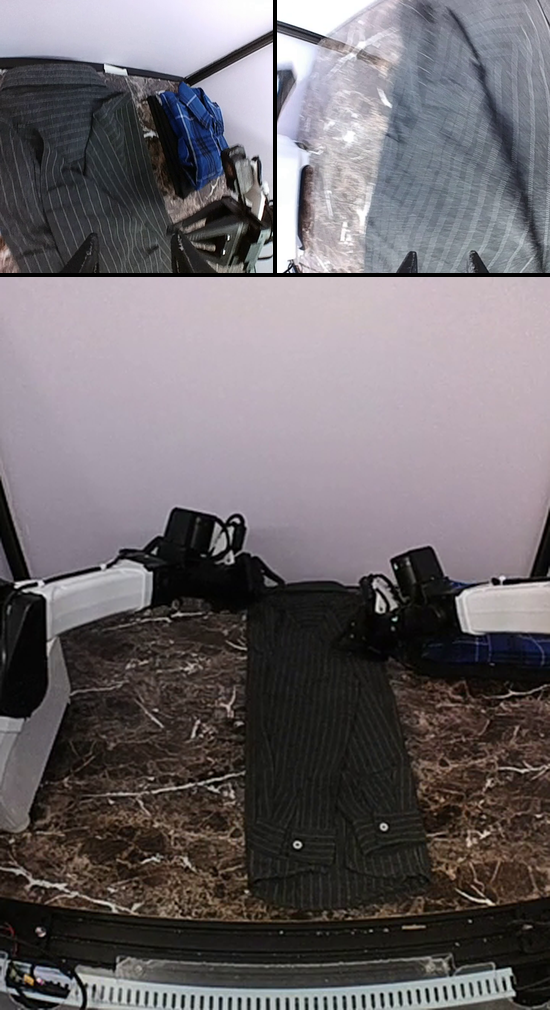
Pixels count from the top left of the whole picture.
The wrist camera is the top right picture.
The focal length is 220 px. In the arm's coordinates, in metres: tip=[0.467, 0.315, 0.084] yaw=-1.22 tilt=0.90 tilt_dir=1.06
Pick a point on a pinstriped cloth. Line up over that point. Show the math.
Pinstriped cloth: at (499, 154)
Spot straight below the gripper: (499, 235)
Offset right in the image ≈ 0.001 m
Offset up in the image ≈ 0.057 m
Image right, in the arm's axes = (cos(yaw), sin(yaw)) = (cos(-1.22), sin(-1.22)) = (0.344, -0.939)
Image up, in the arm's axes = (-sin(yaw), cos(yaw)) = (0.939, 0.344)
Move = offset right × image right + offset up × image up = 0.001 × (0.344, -0.939) + 0.057 × (0.939, 0.344) = (0.054, 0.019) m
Goal = tip + move = (0.467, 0.315) + (0.054, 0.019) = (0.521, 0.334) m
Length of the move = √(0.054² + 0.019²) = 0.057 m
Lined up before moving (within 0.02 m)? 0.057 ≥ 0.02, so no
